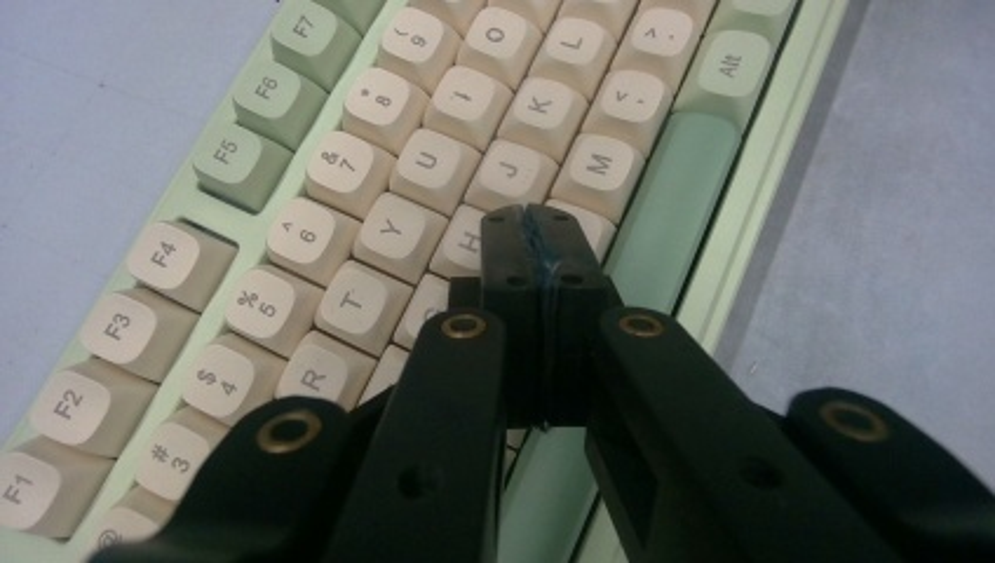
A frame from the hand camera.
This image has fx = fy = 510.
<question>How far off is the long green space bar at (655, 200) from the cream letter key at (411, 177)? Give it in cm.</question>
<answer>~5.7 cm</answer>
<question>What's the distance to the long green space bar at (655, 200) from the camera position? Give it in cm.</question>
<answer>~11.4 cm</answer>
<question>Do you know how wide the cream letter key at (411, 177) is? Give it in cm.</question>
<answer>~1.7 cm</answer>
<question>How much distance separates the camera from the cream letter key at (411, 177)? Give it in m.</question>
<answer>~0.121 m</answer>
